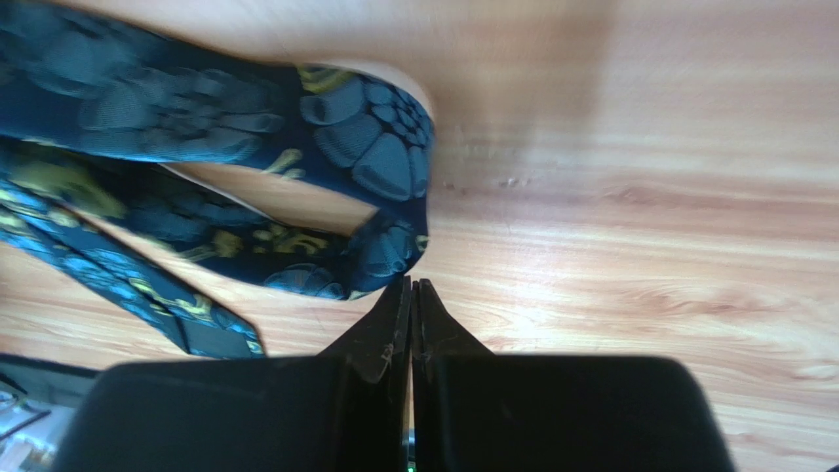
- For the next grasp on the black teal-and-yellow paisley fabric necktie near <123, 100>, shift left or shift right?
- Left.
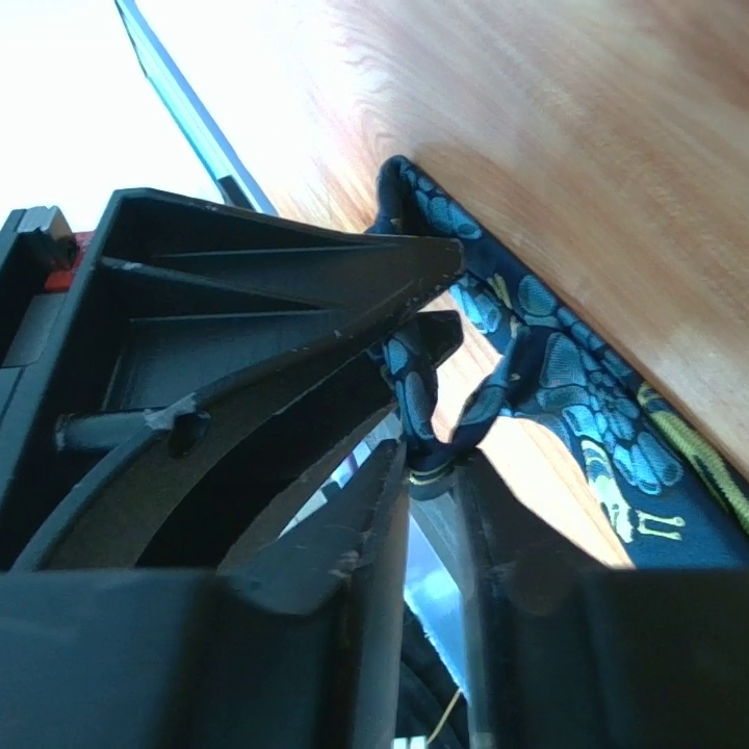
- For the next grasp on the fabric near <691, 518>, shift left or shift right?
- Right.
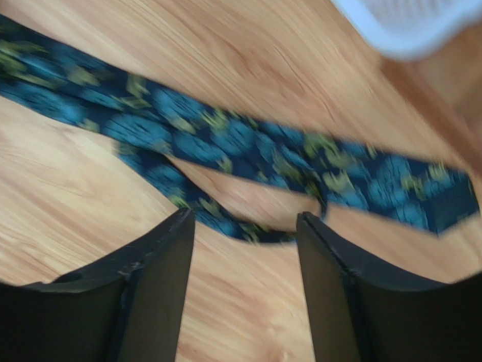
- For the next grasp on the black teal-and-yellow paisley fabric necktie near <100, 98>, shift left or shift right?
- Left.
